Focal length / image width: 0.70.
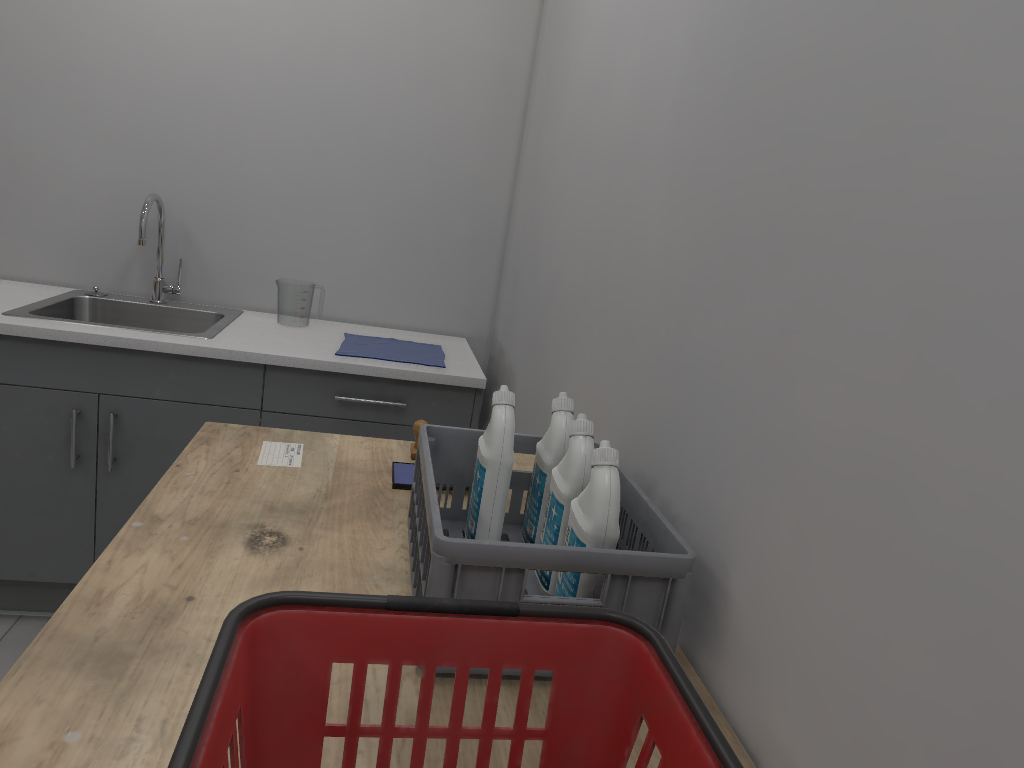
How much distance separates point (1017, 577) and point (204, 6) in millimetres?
2599

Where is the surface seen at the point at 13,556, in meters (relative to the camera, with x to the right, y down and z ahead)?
(-1.415, 0.490, 2.059)

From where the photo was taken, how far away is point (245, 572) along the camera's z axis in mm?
954

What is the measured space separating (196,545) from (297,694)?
581 mm

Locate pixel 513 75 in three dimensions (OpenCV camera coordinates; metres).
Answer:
(0.005, -1.063, 2.498)

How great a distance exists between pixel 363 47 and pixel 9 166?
1195 mm

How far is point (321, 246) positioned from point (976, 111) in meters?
2.241

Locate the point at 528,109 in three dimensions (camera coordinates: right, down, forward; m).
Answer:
(0.057, -0.950, 2.510)

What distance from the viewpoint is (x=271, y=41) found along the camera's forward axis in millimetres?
2352

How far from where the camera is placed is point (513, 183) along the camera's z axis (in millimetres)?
2590

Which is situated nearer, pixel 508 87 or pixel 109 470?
pixel 109 470

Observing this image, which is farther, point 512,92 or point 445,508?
point 512,92

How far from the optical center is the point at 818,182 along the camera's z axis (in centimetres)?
76.4

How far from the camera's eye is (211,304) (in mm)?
2528

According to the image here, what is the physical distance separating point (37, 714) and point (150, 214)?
2.109 metres

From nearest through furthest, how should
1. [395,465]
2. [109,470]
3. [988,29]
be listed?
[988,29] < [395,465] < [109,470]

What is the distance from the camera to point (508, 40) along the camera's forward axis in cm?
246.7

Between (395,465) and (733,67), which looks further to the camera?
(395,465)

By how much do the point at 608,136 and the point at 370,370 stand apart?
0.931 m

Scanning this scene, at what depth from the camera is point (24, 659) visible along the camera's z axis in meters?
0.732

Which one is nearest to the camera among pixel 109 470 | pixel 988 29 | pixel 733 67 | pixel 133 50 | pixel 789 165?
pixel 988 29

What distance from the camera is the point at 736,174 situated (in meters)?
0.947

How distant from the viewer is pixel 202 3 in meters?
2.293
